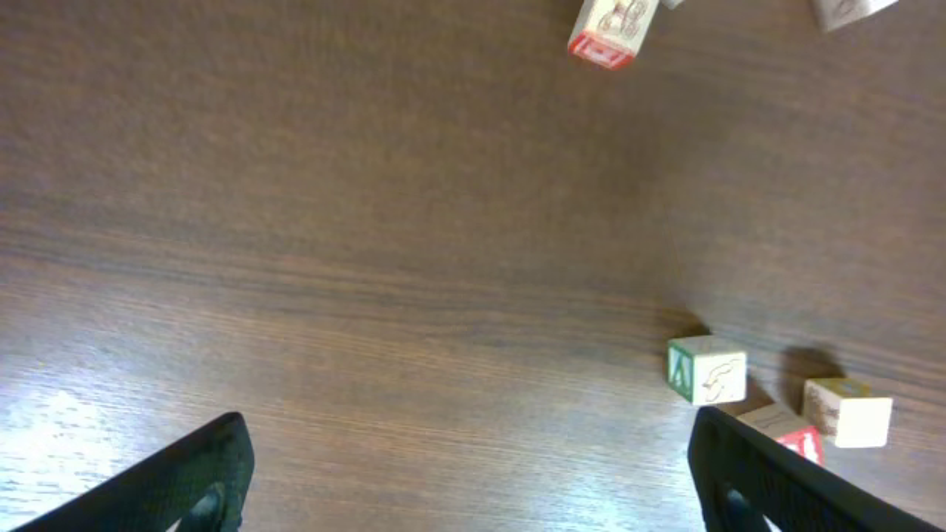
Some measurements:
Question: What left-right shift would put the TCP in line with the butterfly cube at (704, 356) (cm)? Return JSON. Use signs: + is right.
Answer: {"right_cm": 12.7}

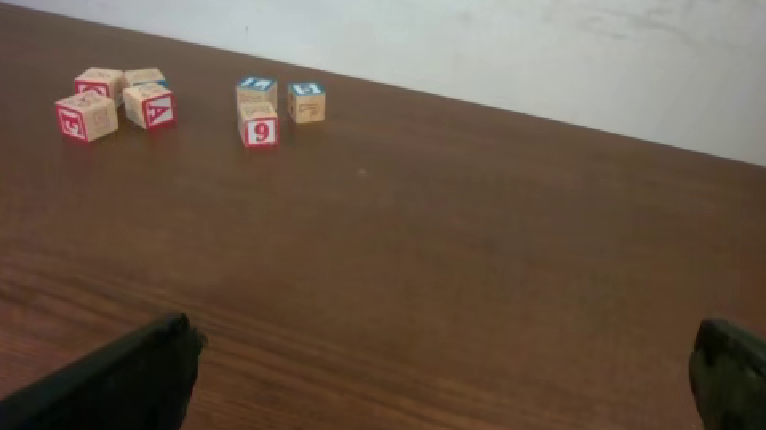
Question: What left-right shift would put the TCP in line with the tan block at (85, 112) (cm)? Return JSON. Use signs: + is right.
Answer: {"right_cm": -29.5}

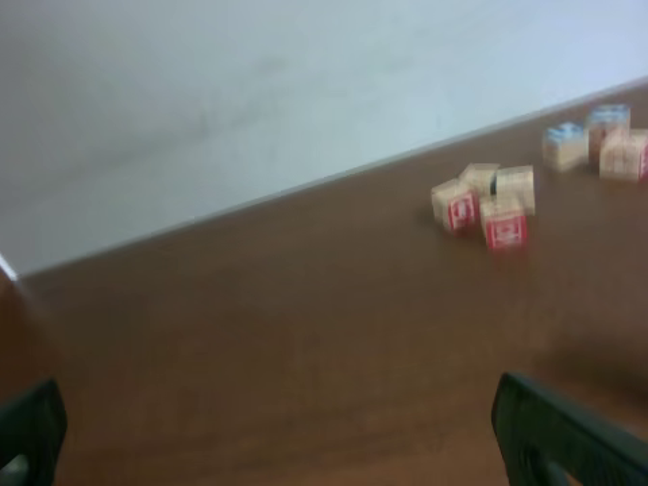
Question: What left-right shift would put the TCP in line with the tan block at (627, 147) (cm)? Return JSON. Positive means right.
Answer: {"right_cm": 30.5}

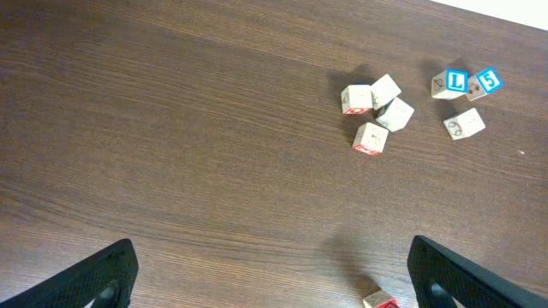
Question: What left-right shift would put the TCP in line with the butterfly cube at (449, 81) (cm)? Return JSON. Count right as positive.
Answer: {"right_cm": 23.7}

